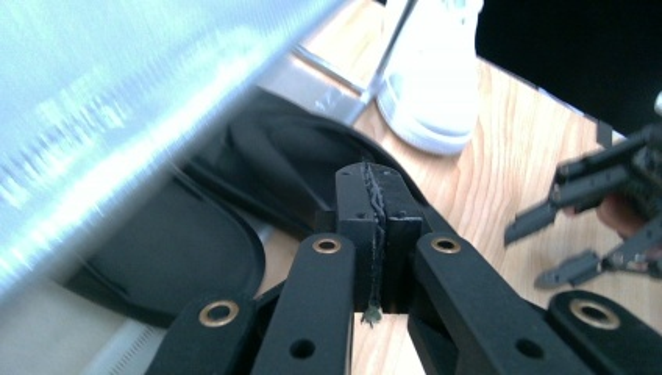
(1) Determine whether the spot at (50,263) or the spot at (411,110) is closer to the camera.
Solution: Looks like the spot at (50,263).
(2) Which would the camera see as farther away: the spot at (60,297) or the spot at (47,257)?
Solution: The spot at (60,297) is farther.
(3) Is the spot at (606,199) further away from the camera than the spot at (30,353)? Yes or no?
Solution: Yes.
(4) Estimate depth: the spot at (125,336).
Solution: Its depth is about 22.1 cm.
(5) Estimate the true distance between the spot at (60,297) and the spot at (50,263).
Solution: Just about 20.5 cm.
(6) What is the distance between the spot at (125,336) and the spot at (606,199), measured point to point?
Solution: Estimated: 35.3 cm.
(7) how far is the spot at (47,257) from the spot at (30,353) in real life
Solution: The distance is about 20.7 cm.
